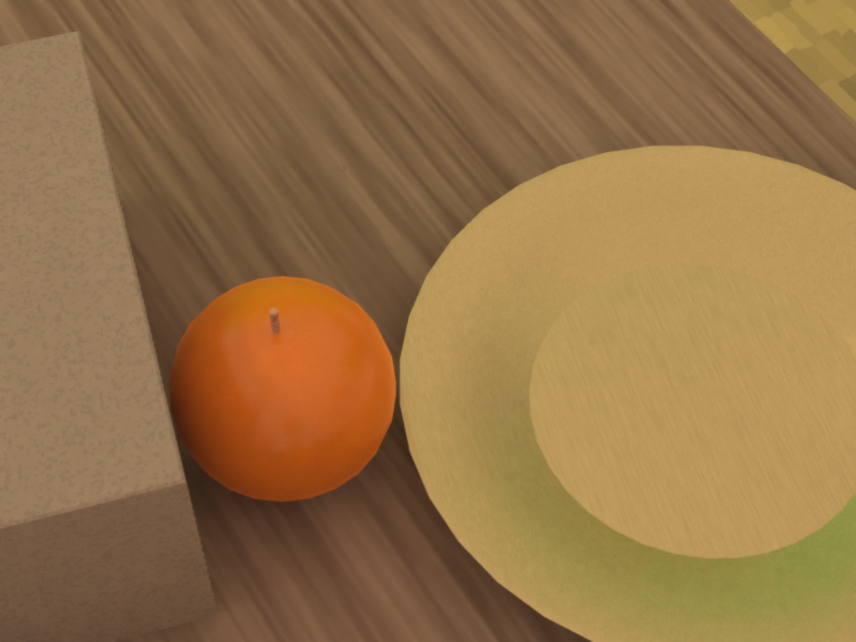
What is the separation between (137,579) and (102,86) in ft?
0.756

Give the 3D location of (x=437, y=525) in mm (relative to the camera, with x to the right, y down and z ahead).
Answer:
(3, 65, 505)

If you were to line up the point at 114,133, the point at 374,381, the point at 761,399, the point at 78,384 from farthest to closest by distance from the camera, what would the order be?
the point at 114,133
the point at 761,399
the point at 374,381
the point at 78,384

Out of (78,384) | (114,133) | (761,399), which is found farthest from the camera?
(114,133)

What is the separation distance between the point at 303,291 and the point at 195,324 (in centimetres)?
3.5

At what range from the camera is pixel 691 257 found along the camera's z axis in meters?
0.560

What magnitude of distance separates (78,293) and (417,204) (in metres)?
0.163

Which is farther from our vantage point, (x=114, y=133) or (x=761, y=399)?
(x=114, y=133)

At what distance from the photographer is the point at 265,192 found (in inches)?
22.89

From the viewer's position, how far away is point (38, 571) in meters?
0.433

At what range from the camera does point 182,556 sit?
1.476 ft

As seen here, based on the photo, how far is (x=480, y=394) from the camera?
52.1 centimetres

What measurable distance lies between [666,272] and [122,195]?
0.651 feet

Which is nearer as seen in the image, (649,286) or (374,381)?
(374,381)

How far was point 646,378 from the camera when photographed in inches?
20.97

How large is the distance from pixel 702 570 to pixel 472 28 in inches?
9.71

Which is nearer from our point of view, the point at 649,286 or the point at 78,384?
the point at 78,384

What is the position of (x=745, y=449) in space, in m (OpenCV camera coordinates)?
(0.103, 0.042, 0.517)

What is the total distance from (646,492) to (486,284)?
0.091m

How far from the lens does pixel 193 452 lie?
0.482 metres

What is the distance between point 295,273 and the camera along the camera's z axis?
1.840ft

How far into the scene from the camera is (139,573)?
0.451 m

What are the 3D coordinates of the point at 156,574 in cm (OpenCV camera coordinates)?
(-7.7, 7.2, 45.4)
